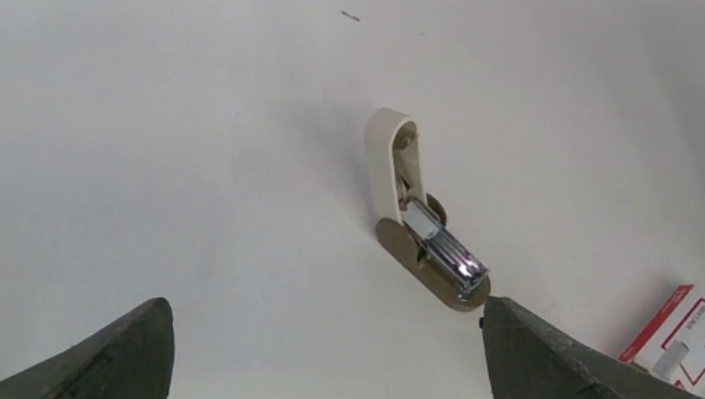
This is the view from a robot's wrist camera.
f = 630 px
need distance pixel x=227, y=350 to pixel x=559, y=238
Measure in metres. about 0.192 metres
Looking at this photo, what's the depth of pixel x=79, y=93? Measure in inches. about 12.6 inches
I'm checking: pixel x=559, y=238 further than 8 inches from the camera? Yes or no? yes
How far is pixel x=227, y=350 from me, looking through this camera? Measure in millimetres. about 278 millimetres
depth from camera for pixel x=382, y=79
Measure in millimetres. about 373 millimetres
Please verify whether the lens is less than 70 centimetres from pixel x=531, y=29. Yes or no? yes
